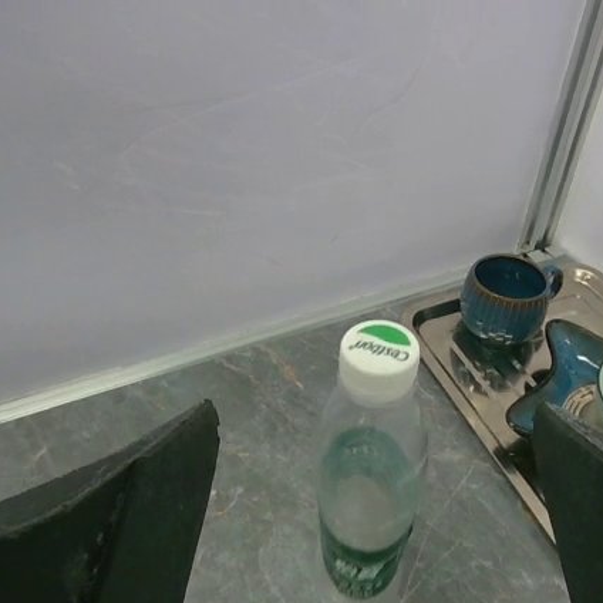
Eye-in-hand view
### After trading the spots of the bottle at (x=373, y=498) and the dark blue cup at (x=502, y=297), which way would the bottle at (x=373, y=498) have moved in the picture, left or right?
right

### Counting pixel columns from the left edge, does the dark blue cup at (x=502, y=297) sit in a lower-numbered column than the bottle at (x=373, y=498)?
no

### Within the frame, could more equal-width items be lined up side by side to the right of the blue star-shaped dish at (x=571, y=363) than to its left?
no

